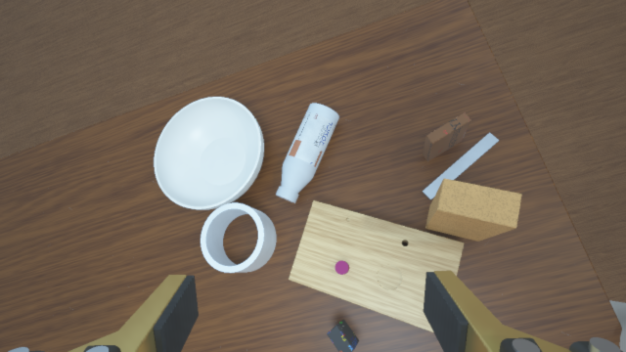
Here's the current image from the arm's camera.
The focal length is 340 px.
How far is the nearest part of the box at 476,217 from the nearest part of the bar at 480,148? 0.008 m.
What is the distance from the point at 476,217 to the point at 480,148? 0.187 m.
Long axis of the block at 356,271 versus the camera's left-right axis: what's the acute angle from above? 18°.
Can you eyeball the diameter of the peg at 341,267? 0.016 m.
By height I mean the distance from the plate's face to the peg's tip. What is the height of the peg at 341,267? 0.011 m.
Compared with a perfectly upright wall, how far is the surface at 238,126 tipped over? 58°.
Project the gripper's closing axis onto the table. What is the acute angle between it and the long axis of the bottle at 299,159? 65°.
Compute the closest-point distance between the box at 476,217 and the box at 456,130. 0.061 m.
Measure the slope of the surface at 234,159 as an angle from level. 0°.
